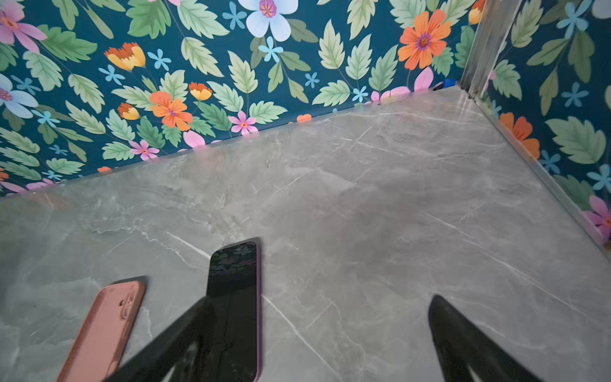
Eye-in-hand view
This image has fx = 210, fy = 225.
Prompt: What's the range from the camera to the phone seen at (233, 281)? Reply in plain English.
Response: I'd say 273mm.

Prompt: Can you tell if the case seen at (106, 327) is closer to the camera than the surface at (241, 99)? Write 1 for yes and 0 for no.
Response: 1

Prompt: Farther one, the surface at (260, 88) or the surface at (187, 323)? Reply in plain English.
Response: The surface at (260, 88).

Prompt: depth from camera for the surface at (274, 172)
Reply in plain English.
Response: Close to 366mm.

Prompt: Check: the surface at (411, 90) nearer than 720mm to camera? Write 1 for yes and 0 for no.
Response: 1

